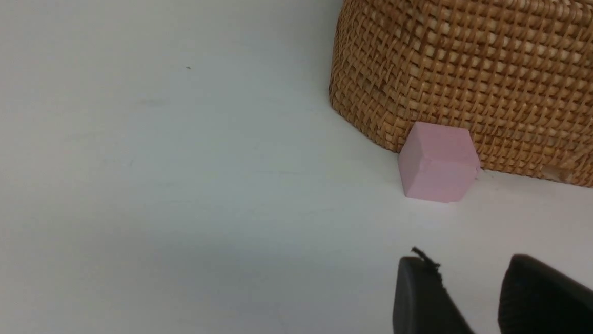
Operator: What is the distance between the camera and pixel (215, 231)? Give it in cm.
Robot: 25.1
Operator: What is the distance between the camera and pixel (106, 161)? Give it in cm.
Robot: 27.2
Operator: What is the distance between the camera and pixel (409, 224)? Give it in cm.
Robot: 28.4
